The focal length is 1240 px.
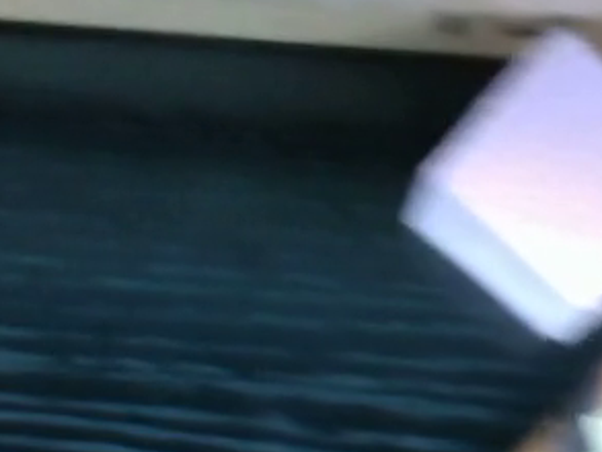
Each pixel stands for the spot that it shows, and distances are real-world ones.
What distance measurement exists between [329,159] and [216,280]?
34mm

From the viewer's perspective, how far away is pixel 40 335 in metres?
0.247

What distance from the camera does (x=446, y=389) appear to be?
24.5cm

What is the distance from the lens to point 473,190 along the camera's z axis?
229 millimetres

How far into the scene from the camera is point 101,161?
0.838ft

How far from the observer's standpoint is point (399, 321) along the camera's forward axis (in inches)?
9.81

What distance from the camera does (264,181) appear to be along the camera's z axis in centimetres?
25.5

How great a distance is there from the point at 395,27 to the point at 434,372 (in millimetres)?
68

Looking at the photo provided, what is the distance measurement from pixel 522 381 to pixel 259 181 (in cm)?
6.6

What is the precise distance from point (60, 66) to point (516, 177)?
97 millimetres

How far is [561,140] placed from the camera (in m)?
0.231

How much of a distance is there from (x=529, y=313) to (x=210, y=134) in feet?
0.242

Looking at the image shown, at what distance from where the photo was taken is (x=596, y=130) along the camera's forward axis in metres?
0.231

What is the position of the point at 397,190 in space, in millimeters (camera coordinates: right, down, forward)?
(20, -7, 255)

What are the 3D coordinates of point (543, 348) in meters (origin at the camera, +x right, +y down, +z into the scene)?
(0.048, 0.024, 0.248)

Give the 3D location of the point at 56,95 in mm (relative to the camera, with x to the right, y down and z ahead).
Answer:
(-50, -27, 258)

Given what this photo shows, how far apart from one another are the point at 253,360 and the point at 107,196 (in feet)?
0.148

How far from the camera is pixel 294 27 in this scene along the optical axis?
24.5cm
